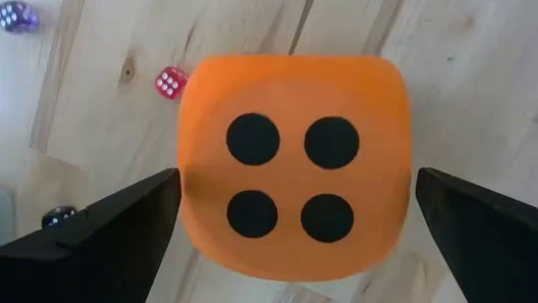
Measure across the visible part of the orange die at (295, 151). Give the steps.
Physical size ≈ 7.9 cm
Edges: (295, 56), (295, 281)
Apparent size = 281 - 56 = 225 px
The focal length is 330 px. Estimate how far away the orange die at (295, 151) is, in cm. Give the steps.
Depth = focal length * physical size / apparent size = 330 * 7.9 / 225 = 11.6 cm
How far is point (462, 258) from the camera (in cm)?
8.5
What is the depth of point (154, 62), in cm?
18.5
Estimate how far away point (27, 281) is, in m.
0.048
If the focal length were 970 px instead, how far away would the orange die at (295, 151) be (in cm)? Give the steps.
Depth = focal length * physical size / apparent size = 970 * 7.9 / 225 = 34.1 cm
